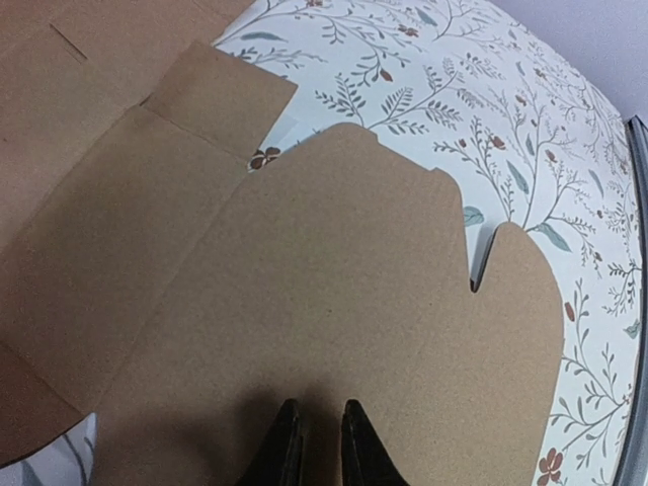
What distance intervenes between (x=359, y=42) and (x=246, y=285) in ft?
0.580

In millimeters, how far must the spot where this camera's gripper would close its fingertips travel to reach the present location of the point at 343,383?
15

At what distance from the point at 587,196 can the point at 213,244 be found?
0.247 m

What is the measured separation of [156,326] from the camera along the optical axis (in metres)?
0.096

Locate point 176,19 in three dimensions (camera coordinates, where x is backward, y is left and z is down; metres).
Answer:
(-0.143, 0.075, -0.112)

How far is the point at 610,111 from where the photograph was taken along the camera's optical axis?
316 millimetres

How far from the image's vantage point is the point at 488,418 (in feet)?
0.365

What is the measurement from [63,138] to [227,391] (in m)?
0.116

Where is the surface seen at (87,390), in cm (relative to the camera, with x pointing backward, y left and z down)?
(-8.1, 7.0, 4.6)

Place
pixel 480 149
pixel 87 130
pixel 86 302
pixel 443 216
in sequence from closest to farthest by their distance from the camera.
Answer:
pixel 86 302 → pixel 87 130 → pixel 443 216 → pixel 480 149

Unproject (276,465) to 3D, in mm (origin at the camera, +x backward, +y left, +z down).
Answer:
(-61, 9, 48)

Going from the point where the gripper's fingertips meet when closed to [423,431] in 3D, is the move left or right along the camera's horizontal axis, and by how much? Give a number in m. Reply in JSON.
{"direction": "right", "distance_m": 0.036}

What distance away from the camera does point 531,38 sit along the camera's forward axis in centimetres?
33.0

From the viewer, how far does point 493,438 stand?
10.8 cm

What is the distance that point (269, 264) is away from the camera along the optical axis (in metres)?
0.116

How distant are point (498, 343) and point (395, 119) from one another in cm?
12.0

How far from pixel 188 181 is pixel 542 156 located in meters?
0.219

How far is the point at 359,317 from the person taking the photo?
117 millimetres

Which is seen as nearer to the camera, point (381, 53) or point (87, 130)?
point (87, 130)

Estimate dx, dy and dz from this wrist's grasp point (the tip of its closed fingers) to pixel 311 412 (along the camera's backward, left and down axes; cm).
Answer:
(-0.6, 0.3, 0.2)

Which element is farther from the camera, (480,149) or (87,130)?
(480,149)

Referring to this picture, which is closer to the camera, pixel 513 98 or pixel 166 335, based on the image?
pixel 166 335

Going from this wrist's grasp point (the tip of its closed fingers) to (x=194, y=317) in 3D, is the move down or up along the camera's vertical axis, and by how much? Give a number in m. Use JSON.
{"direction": "up", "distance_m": 0.028}

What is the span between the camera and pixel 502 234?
152mm

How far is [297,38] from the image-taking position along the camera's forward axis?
0.186m

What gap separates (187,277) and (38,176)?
75 mm

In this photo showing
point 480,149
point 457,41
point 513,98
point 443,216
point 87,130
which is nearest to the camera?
point 87,130
